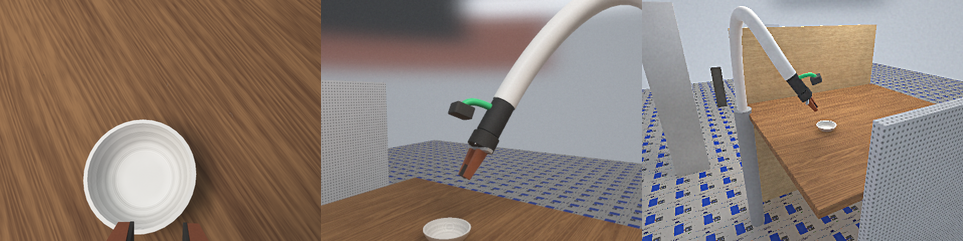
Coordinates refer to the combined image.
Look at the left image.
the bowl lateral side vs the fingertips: Left
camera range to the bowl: 21.3 centimetres
